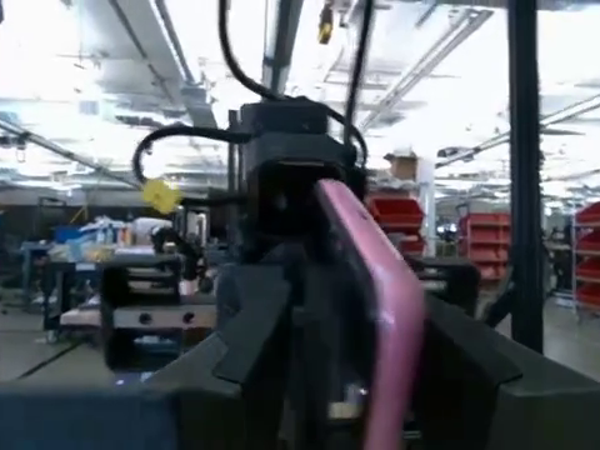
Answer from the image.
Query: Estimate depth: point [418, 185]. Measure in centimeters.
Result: 472.5 centimeters.
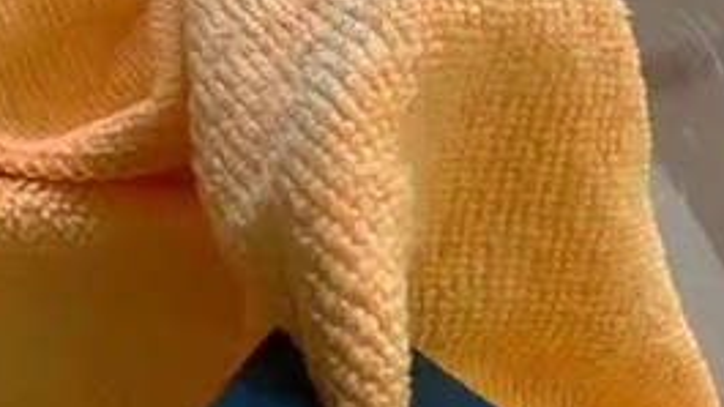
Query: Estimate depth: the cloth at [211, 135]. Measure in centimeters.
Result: 10.0 centimeters.
